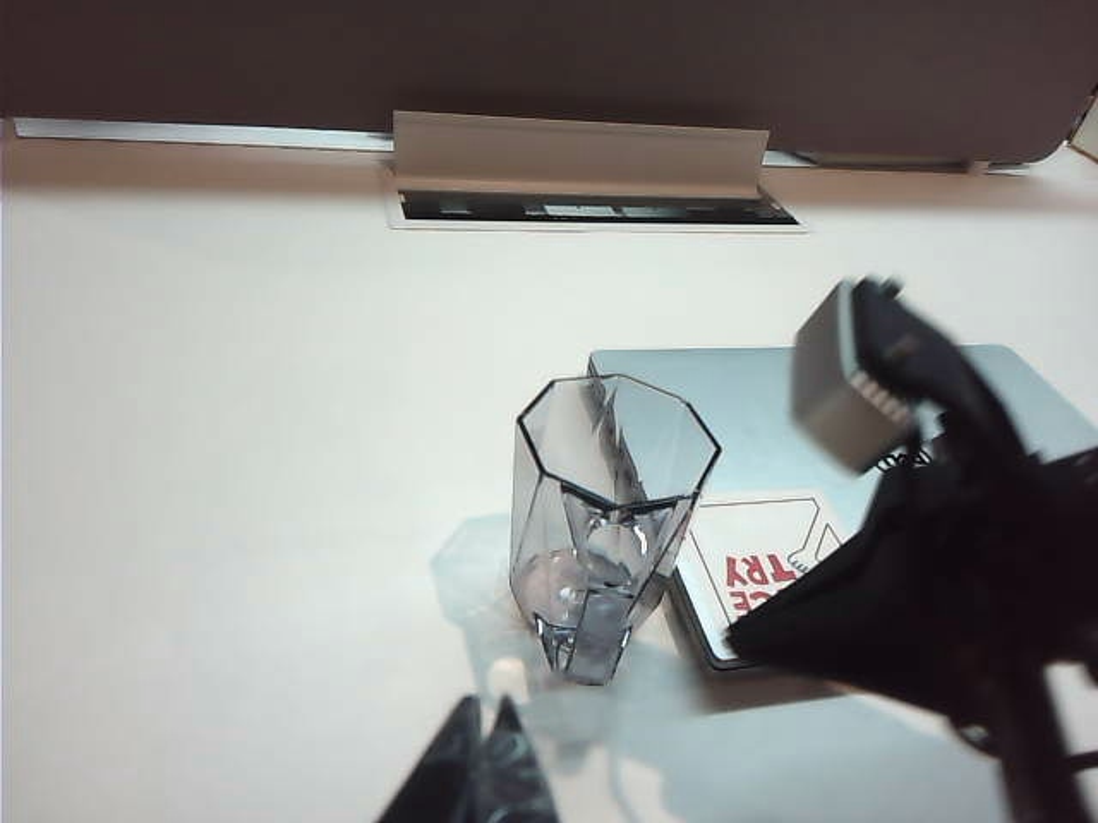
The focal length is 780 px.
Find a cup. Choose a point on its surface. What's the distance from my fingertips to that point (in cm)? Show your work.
Where the fingertips would meet: at (487, 725), depth ≈ 9.5 cm
Cup: at (615, 455), depth ≈ 35.1 cm
Ahead = object depth − fingertip depth = 35.1 − 9.5 = 25.6 cm
Right of the fingertips ≈ 3.2 cm
Down from the fingertips ≈ -1.9 cm
Distance = √(ahead² + right² + down²) = √(25.6² + 3.2² + (-1.9)²) = 25.9 cm
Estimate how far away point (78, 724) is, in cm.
29.1
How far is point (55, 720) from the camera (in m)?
0.291
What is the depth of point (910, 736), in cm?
33.6
